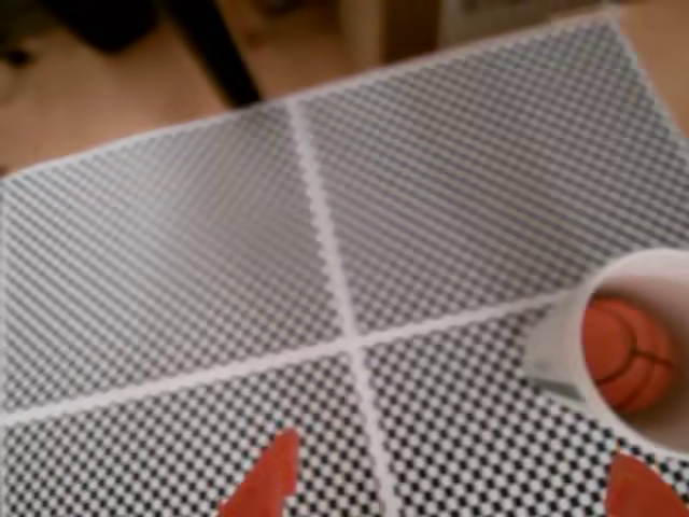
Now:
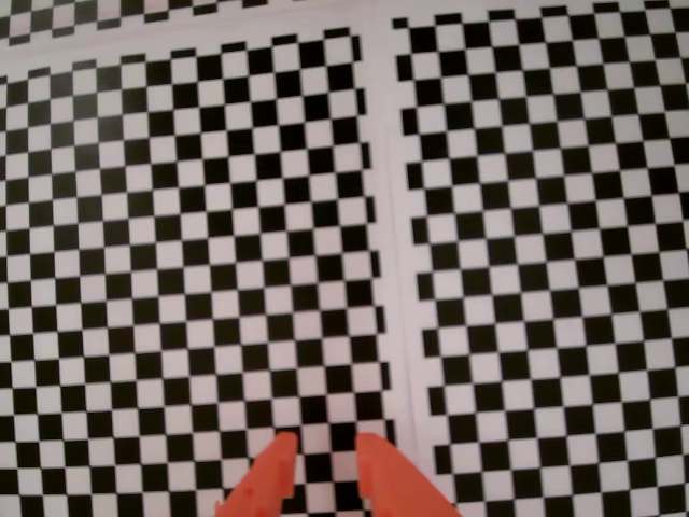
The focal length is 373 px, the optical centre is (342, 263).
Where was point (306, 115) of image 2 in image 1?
[327, 396]
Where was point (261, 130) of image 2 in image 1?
[313, 404]
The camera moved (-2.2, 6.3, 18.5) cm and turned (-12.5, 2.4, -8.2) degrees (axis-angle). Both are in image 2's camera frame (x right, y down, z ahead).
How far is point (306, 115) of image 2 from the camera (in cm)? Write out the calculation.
Match in image 1: (327, 396)
Lens distortion: small
Without the rotation = (327, 396) rotated by (12.5, -2.4, 8.2) degrees = (300, 306)
Disparity in y = 306 − 115 = 191 px
Pixels from centre = 306 − 263 = 43 px
Depth = (focal length × move down − pixels from centre × move ahead) / disparity = (373 × 6.3 − 43 × 18.5) / 191 = (2349.9 − 795.5) / 191 = 1554.4 / 191 = 8.1 cm
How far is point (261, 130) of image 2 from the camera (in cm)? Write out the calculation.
Match in image 1: (313, 404)
Lens distortion: small
Without the rotation = (313, 404) rotated by (12.5, -2.4, 8.2) degrees = (286, 311)
Disparity in y = 311 − 130 = 181 px
Pixels from centre = 311 − 263 = 48 px
Depth = (focal length × move down − pixels from centre × move ahead) / disparity = (373 × 6.3 − 48 × 18.5) / 181 = (2349.9 − 888) / 181 = 1461.9 / 181 = 8.1 cm
